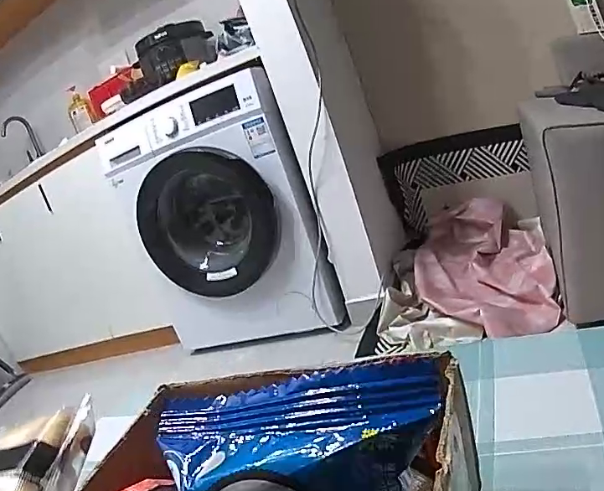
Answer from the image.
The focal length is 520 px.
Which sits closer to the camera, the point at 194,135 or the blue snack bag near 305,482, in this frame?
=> The blue snack bag near 305,482.
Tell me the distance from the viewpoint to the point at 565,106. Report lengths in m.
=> 1.31 m.
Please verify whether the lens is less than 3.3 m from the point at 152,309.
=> Yes.
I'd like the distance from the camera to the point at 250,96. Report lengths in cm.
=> 170 cm.
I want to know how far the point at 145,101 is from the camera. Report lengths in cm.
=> 182 cm.
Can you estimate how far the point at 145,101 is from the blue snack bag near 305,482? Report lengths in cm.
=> 192 cm.
